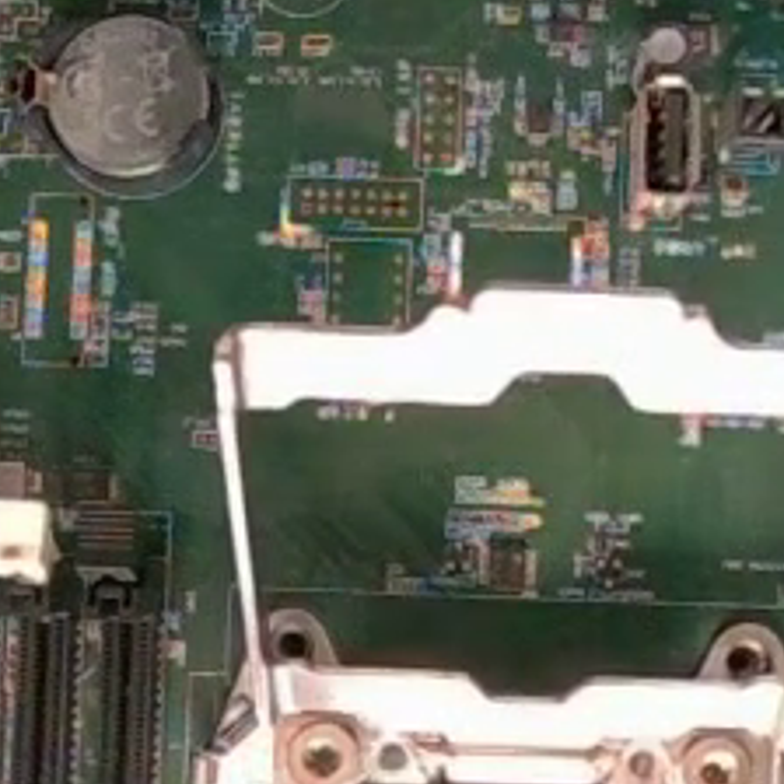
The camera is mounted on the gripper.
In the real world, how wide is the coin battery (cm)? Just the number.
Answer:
2.1
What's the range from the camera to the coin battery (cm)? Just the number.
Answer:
16.8
